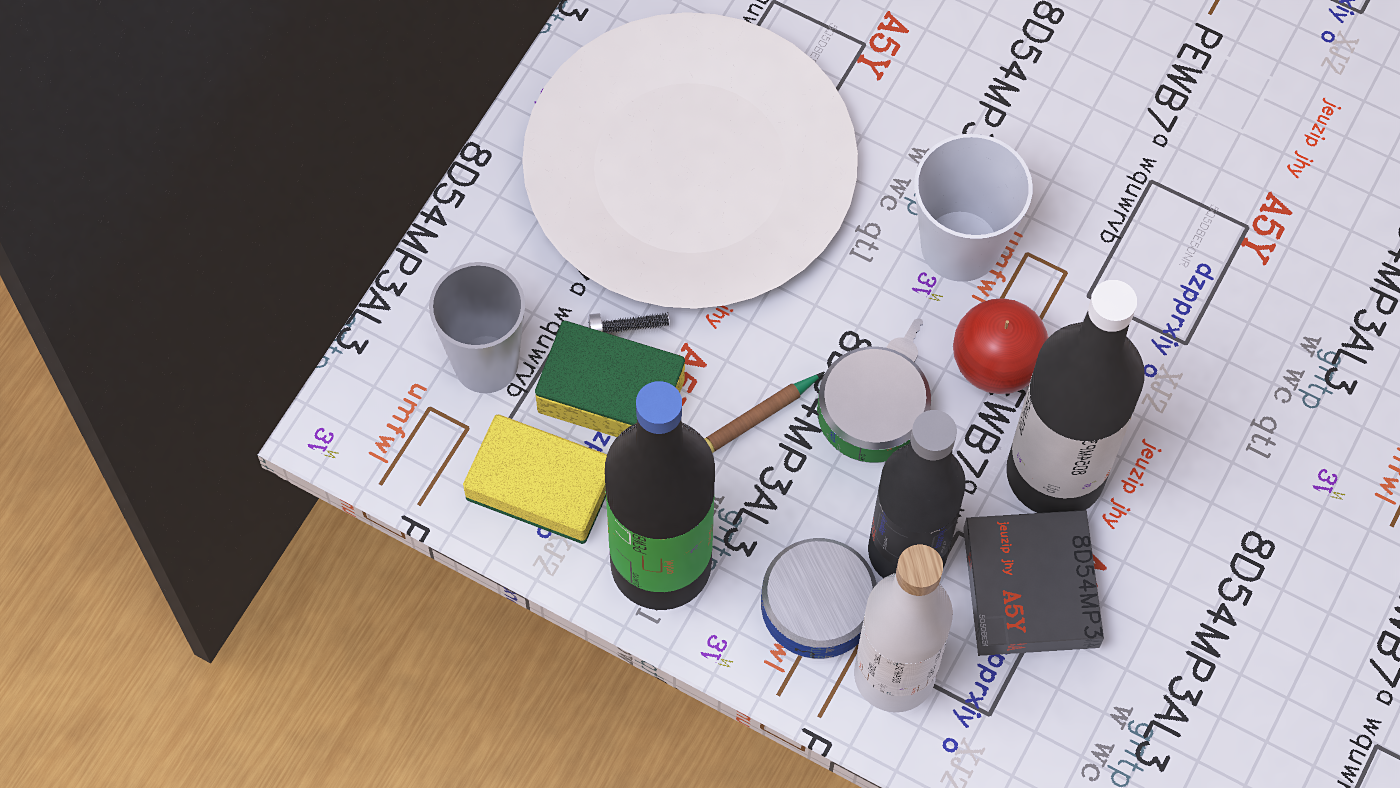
### How long would a straight line from the plate at (690, 160) to the bottle at (1078, 406) be?
About 44cm

### Tell me if the sponge at (601, 378) is beyond 130cm from the camera. (Y/N)
Y

### From the camera, how far is the bottle at (1078, 406)?
About 190cm

### Tell me how far it is between point (585, 415) and the sponge at (601, 378).
About 3cm

### i need the depth for point (570, 150)
About 218cm

### From where this photo was taken, how far away is the plate at (690, 160)?
About 219cm

### Tell me how far into the scene point (790, 120) sits, measured from the camera.
About 220cm

